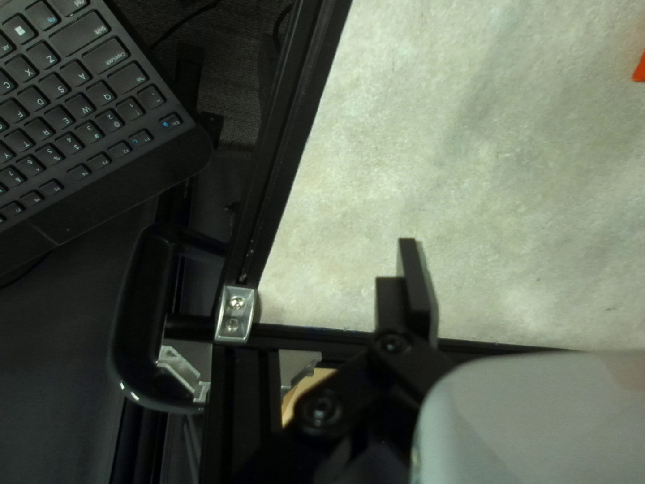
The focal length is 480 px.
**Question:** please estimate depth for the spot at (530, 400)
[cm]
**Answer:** Around 7.1 cm

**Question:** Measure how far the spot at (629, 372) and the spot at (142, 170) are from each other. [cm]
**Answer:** Around 40.1 cm

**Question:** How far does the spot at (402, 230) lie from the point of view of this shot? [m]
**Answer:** Around 0.277 m

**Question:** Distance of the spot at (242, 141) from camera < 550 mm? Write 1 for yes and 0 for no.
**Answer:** 0

